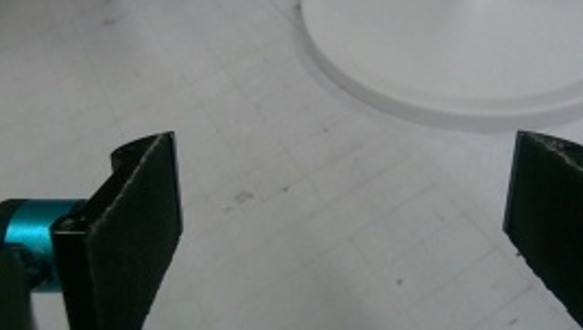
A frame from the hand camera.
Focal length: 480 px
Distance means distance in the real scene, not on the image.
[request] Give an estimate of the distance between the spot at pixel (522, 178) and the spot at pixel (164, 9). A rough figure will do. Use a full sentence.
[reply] distance from the spot at pixel (522, 178) to the spot at pixel (164, 9) is roughly 29 cm
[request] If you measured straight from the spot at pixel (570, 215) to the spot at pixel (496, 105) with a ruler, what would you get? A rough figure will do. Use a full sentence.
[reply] In the real scene, the spot at pixel (570, 215) and the spot at pixel (496, 105) are separated by 16 cm, point to point.
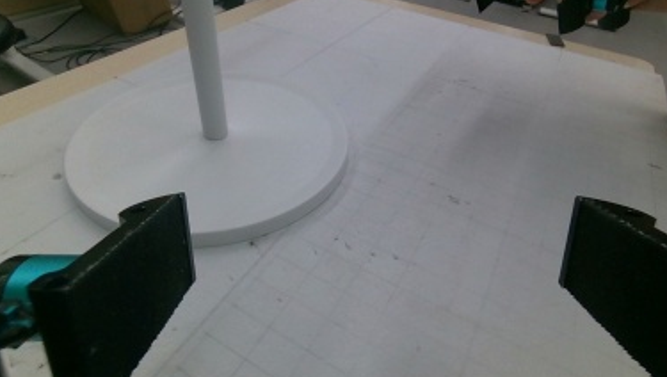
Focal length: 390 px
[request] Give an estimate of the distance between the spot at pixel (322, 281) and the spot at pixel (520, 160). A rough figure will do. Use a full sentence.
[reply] distance from the spot at pixel (322, 281) to the spot at pixel (520, 160) is roughly 21 cm
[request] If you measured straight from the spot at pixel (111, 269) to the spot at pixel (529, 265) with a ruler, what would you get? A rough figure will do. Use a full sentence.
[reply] In the real scene, the spot at pixel (111, 269) and the spot at pixel (529, 265) are separated by 24 cm, point to point.
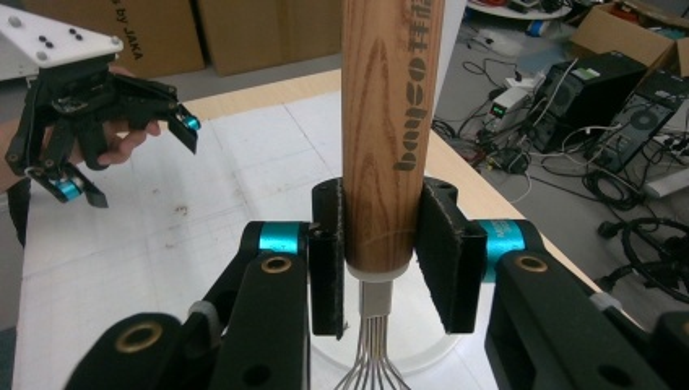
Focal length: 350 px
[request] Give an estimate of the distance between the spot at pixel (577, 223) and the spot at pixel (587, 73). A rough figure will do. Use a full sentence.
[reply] distance from the spot at pixel (577, 223) to the spot at pixel (587, 73) is roughly 59 cm
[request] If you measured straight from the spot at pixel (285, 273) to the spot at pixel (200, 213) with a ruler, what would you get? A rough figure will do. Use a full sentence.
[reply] In the real scene, the spot at pixel (285, 273) and the spot at pixel (200, 213) are separated by 42 cm, point to point.
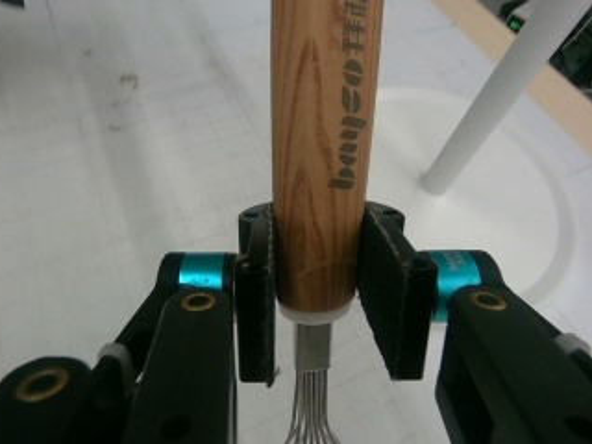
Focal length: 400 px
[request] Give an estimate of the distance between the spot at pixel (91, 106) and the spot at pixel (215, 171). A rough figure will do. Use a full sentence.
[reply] distance from the spot at pixel (91, 106) to the spot at pixel (215, 171) is roughly 12 cm
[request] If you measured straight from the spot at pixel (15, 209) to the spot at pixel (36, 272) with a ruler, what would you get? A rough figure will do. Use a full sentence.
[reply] In the real scene, the spot at pixel (15, 209) and the spot at pixel (36, 272) are separated by 5 cm, point to point.
